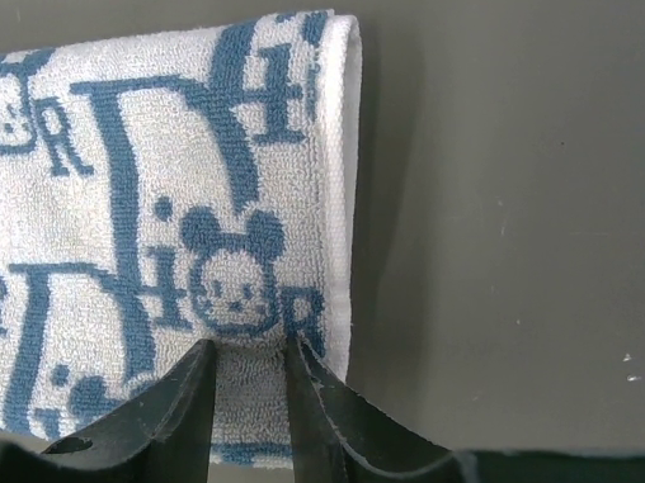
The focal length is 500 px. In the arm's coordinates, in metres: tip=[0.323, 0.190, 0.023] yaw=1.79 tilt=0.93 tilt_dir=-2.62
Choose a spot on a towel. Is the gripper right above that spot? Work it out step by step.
Towel: pixel (79, 209)
Where the gripper would land: (251, 350)
Offset right in the image ~ -0.055 m
Offset up in the image ~ 0.043 m
Image right, in the arm's axes = (cos(yaw), sin(yaw)) = (cos(1.79), sin(1.79)) = (-0.217, 0.976)
Image up, in the arm's axes = (-sin(yaw), cos(yaw)) = (-0.976, -0.217)
Move = offset right * image right + offset up * image up = -0.055 * (-0.217, 0.976) + 0.043 * (-0.976, -0.217) = (-0.030, -0.063) m
Goal = tip + move = (0.323, 0.190) + (-0.030, -0.063) = (0.293, 0.127) m
Length of the move = sqrt((-0.030)**2 + (-0.063)**2) = 0.070 m
Lined up (within 0.02 m)? 0.070 >= 0.02, so no
